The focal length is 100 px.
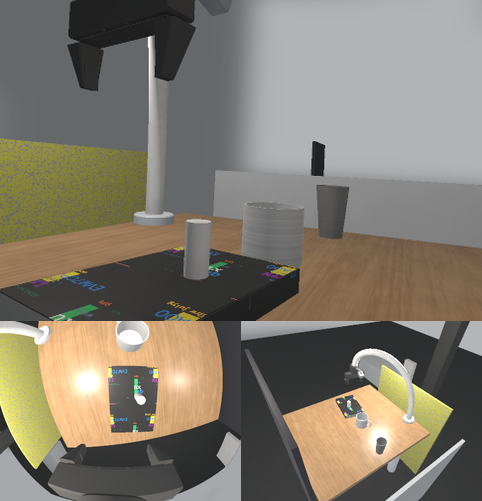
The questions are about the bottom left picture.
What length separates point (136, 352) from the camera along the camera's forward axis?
0.28 m

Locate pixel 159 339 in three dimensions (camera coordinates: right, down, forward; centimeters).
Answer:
(13.9, -25.2, 26.1)

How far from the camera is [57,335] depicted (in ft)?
0.80

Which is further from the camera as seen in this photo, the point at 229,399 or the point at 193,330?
the point at 229,399

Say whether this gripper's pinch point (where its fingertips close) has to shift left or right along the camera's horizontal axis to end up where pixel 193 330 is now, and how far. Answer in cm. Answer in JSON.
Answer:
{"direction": "right", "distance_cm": 31.5}

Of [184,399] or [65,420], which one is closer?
[184,399]

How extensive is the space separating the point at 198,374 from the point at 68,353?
52.2cm

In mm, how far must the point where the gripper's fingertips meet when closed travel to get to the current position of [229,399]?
606

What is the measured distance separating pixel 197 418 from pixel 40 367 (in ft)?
2.46

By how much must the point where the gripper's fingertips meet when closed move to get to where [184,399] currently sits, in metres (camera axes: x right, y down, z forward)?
(0.269, -0.112, 0.181)

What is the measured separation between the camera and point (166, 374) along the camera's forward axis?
30.6 cm

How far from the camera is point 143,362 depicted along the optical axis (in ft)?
0.97

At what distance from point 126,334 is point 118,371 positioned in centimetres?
14.1

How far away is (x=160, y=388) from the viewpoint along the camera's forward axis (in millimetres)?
325

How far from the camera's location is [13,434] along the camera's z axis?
21.8cm

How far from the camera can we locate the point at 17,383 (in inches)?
10.00

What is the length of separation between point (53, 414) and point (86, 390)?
199mm

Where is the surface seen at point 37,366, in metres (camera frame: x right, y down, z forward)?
(-0.489, -0.263, 0.389)

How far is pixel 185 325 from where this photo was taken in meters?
0.22

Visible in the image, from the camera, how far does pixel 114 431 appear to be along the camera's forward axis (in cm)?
35.7

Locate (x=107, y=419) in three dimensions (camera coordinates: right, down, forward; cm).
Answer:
(-4.9, 3.3, 36.9)

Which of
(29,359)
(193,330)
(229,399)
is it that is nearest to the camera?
(193,330)

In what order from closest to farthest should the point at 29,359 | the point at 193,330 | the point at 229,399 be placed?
the point at 193,330 → the point at 229,399 → the point at 29,359

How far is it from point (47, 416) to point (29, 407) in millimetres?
147

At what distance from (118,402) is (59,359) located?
0.28 meters

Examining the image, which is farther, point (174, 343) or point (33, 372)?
point (33, 372)
